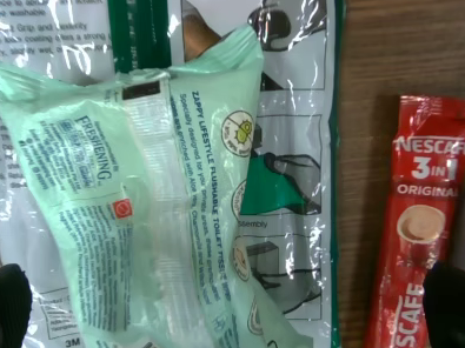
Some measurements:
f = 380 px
**How far off are the gripper fingertips from the green package located at (132, 144), in m?**
0.048 m

